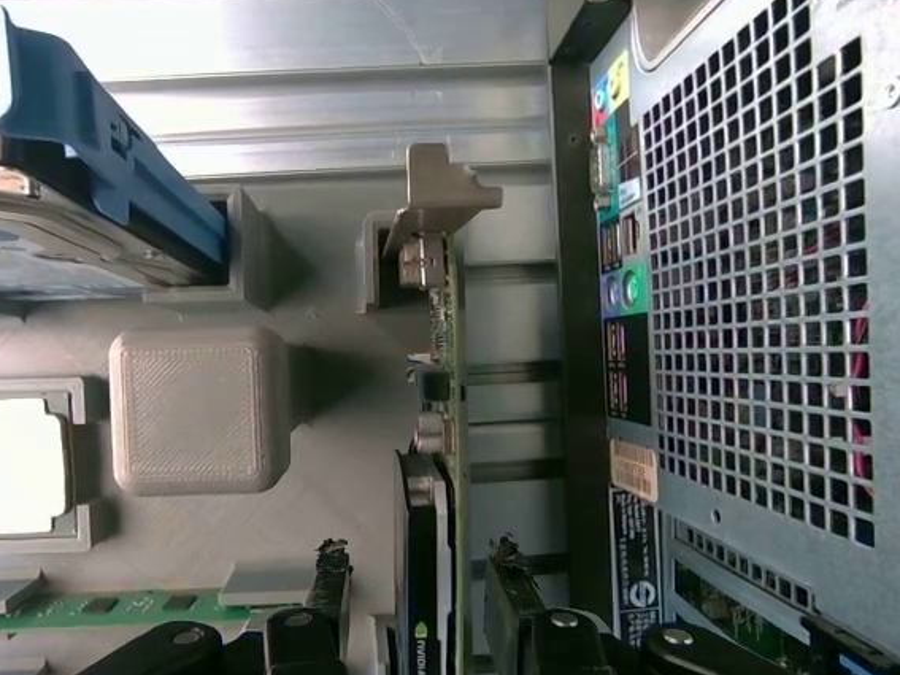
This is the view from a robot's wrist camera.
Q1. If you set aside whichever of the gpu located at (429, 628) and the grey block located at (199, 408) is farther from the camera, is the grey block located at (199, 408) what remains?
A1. Yes

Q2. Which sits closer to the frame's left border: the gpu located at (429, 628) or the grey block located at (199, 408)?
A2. The grey block

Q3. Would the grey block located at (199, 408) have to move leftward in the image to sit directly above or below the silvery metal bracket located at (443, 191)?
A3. No

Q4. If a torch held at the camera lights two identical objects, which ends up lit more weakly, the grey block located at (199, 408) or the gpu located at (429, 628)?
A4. The gpu

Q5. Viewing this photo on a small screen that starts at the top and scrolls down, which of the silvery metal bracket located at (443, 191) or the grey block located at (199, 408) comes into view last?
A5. The grey block

